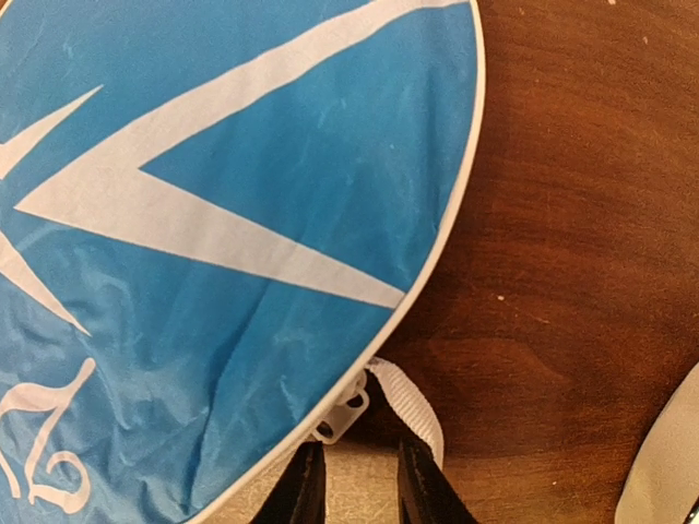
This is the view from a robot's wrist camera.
What depth does the camera see the spot at pixel x=99, y=485 at, in cm?
Looks like 9.9 cm.
What depth does the camera see the strap clip at x=348, y=409 at, in cm?
Looks like 10.1 cm.
What depth does the camera see the spot at pixel x=588, y=450 at, in cm?
Looks like 9.8 cm.
What depth does the camera see the spot at pixel x=426, y=478 at, in cm?
Looks like 7.0 cm.
What depth does the camera see the spot at pixel x=638, y=128 at, in cm?
Looks like 9.6 cm.
